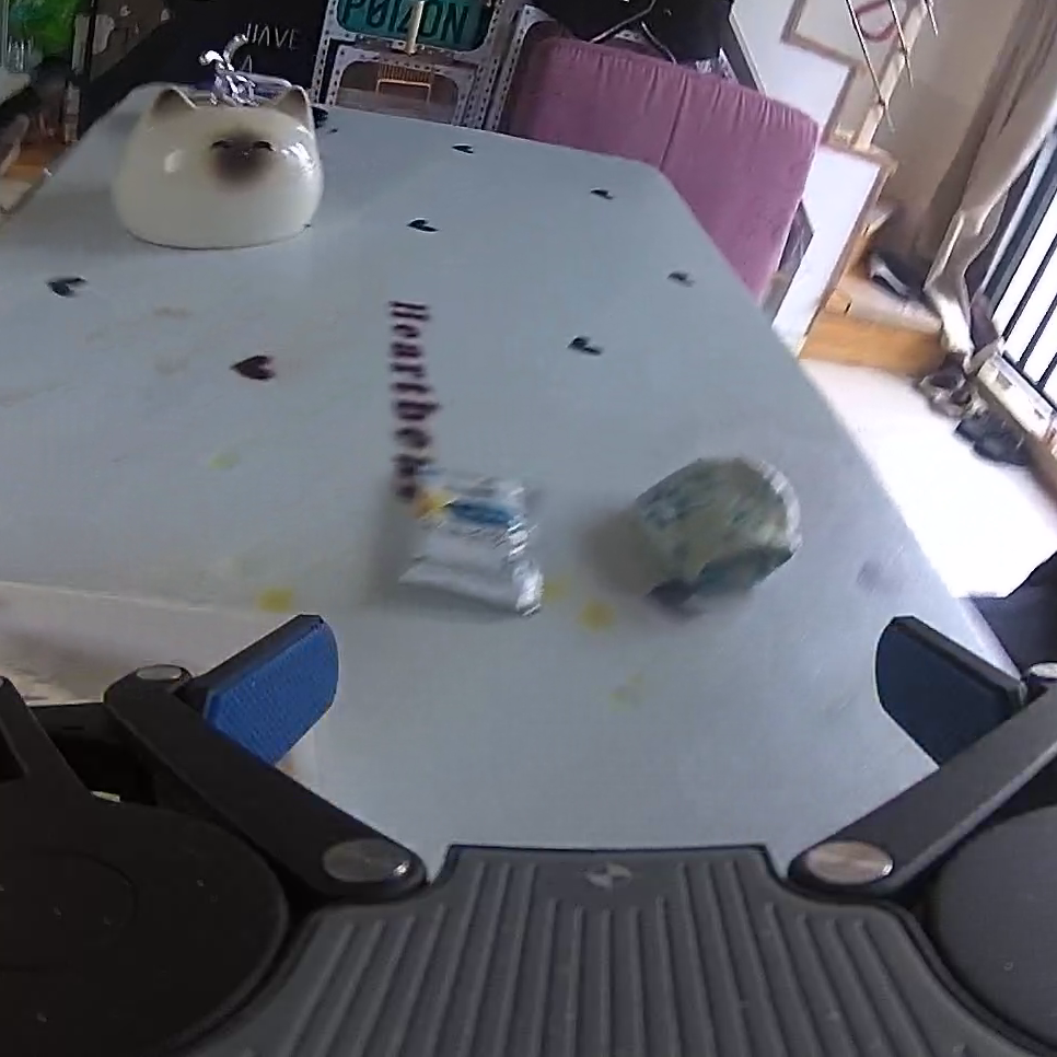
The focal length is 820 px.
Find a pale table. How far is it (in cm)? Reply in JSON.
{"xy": [172, 424], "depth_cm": 41.3}
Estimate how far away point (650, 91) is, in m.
1.75
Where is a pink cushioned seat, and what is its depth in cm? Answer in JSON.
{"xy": [675, 150], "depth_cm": 182.8}
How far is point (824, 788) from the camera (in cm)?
35.4
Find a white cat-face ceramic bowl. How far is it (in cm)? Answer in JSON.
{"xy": [221, 169], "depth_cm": 54.1}
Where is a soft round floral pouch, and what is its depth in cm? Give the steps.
Position in the image: (721, 519)
Endpoints: (692, 462), (739, 593)
Size in pixels = √((739 - 692)² + (593 - 462)²) = 139 px
True size ≈ 8.1 cm
Depth = focal length · true size / size in pixels = 820 · 8.1 / 139 = 47.8 cm
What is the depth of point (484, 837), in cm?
28.7
